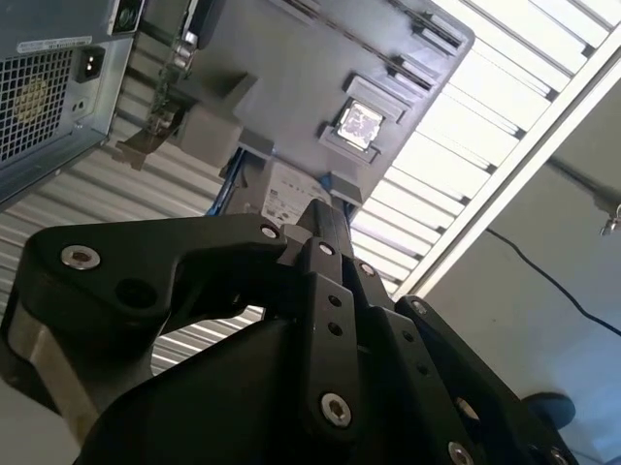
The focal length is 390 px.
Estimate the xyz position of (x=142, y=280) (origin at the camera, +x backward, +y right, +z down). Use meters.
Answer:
(-0.072, -0.031, 0.009)

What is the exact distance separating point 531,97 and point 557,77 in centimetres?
2.5

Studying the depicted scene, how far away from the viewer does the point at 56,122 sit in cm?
28.7

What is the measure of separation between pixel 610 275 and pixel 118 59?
5.013ft

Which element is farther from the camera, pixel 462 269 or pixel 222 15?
pixel 462 269

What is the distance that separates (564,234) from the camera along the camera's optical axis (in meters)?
1.165

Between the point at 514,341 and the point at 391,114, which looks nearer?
the point at 391,114

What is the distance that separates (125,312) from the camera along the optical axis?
2.52 inches

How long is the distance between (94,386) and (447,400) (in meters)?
0.064

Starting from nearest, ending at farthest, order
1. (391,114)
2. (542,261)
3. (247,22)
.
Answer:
(247,22) → (391,114) → (542,261)

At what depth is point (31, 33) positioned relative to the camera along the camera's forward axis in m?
0.190

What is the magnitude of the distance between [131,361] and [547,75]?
15.22 inches

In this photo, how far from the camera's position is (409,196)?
1.280ft

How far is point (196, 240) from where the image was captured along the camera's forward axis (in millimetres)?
91

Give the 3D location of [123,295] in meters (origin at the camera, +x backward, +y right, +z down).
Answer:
(-0.069, -0.034, 0.012)

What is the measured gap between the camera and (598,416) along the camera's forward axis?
6.196ft

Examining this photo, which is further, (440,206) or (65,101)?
(440,206)

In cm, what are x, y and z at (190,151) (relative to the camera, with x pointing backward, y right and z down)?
(-21.7, -6.8, -4.6)

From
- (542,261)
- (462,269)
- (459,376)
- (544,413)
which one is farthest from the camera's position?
(544,413)

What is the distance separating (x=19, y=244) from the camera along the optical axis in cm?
42.5

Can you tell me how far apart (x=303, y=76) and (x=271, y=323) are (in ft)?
0.928

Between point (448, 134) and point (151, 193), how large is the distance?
297 millimetres

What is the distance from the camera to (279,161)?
353 millimetres
